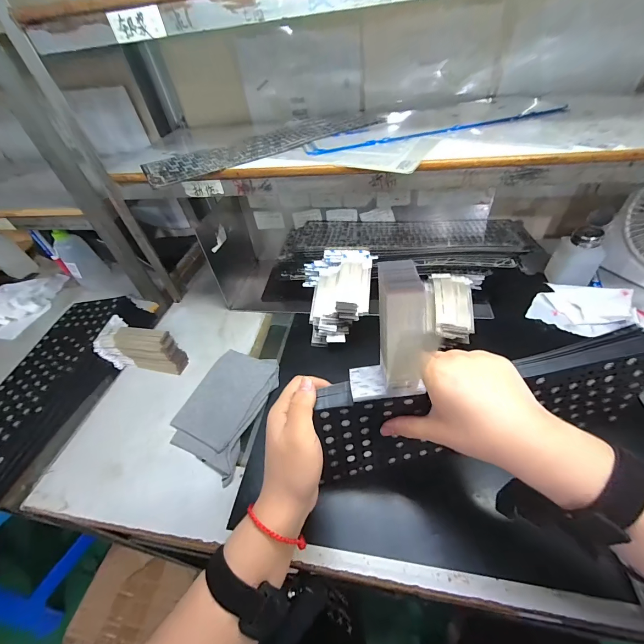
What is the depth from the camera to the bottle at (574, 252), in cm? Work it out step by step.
Opposite edges: (550, 257), (604, 257)
True span parallel to the image plane ~ 9.3 cm
Span in pixels = 604 - 550 = 54 px
Focal length ~ 310 px
Distance = focal length * true span / span in pixels = 310 * 9.3 / 54 = 53.4 cm
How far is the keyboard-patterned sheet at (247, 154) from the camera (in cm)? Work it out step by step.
Opposite edges: (146, 178), (376, 115)
True span parallel to the image plane ~ 37.0 cm
Span in pixels = sqrt((376 - 146)**2 + (178 - 115)**2) = 238 px
Distance = focal length * true span / span in pixels = 310 * 37.0 / 238 = 48.2 cm
